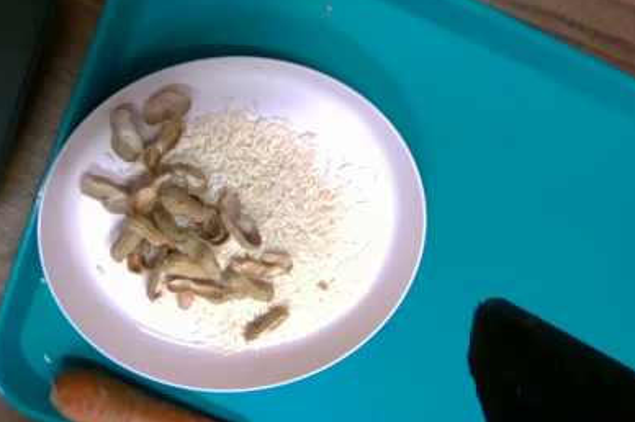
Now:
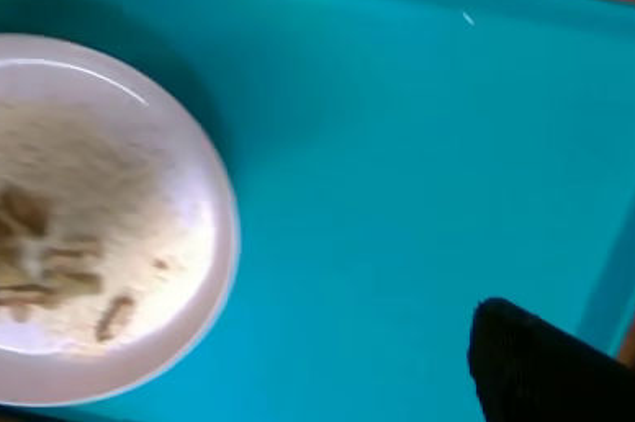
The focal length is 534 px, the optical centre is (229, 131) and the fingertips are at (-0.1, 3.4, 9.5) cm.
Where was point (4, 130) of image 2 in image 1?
[237, 139]
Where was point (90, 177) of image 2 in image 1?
[297, 198]
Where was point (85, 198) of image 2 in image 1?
[288, 216]
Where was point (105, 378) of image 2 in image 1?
[235, 374]
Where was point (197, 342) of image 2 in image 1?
[337, 361]
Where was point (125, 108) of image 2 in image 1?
[344, 143]
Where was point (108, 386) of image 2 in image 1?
[237, 382]
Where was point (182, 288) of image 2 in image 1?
[332, 310]
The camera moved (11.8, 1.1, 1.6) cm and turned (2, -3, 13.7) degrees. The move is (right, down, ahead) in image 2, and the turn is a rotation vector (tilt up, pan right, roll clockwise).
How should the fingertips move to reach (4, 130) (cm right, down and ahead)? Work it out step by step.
Match in image 1: (237, 139)
Lens distortion: small
Corrected for the turn = (237, 139) rotated by (-2, 3, -13.7) degrees = (269, 152)
Shift in x = 269 − 4 = 265 px
Pixels from centre = 269 − 229 = 40 px
Depth = (focal length × move right − pixels from centre × move ahead) ÷ shift = (534 × 11.8 − 40 × 1.6) ÷ 265 = (6301.2 − 64) ÷ 265 = 6237.2 ÷ 265 = 23.5 cm
Right of the camera = (x − centre x) × depth ÷ focal length = (4 − 229) × 23.5 ÷ 534 = -9.9 cm
Down from the camera = (y − centre y) × depth ÷ focal length = (130 − 131) × 23.5 ÷ 534 = 0.0 cm
Offset = (right, down, depth) − fingertips = (-9.9, 0.0, 23.5) − (-0.1, 3.4, 9.5) = (-9.8, -3.4, 14.0) cm
Between the fingers? no
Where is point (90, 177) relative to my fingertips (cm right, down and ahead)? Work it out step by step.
Match in image 1: (297, 198)
Lens distortion: small
Corrected for the turn = (297, 198) rotated by (-2, 3, -13.7) degrees = (342, 196)
Shift in x = 342 − 90 = 252 px
Pixels from centre = 342 − 229 = 113 px
Depth = (focal length × move right − pixels from centre × move ahead) ÷ shift = (534 × 11.8 − 113 × 1.6) ÷ 252 = (6301.2 − 180.8) ÷ 252 = 6120.4 ÷ 252 = 24.3 cm
Right of the camera = (x − centre x) × depth ÷ focal length = (90 − 229) × 24.3 ÷ 534 = -6.3 cm
Down from the camera = (y − centre y) × depth ÷ focal length = (177 − 131) × 24.3 ÷ 534 = 2.1 cm
Offset = (right, down, depth) − fingertips = (-6.3, 2.1, 24.3) − (-0.1, 3.4, 9.5) = (-6.2, -1.3, 14.8) cm
Between the fingers? no
